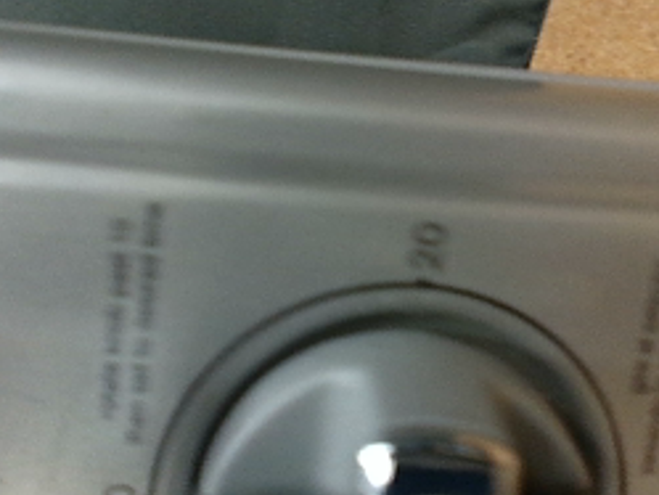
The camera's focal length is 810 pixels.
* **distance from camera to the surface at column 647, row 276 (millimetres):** 71
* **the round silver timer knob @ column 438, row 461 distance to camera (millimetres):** 64
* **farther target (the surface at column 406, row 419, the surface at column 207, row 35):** surface at column 207, row 35
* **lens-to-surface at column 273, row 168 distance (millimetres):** 67
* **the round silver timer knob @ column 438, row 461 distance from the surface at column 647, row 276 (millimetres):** 25
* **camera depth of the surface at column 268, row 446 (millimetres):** 70
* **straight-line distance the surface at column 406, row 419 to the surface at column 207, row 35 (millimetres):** 296
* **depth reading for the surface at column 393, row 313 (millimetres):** 71
